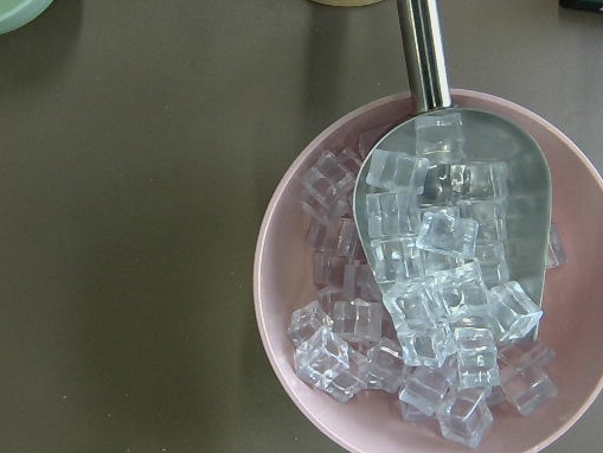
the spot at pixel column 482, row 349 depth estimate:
29.7 cm
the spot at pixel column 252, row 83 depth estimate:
37.6 cm
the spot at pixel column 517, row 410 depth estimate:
31.5 cm
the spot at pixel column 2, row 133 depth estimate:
35.9 cm
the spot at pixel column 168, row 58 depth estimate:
37.0 cm
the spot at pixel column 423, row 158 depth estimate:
29.2 cm
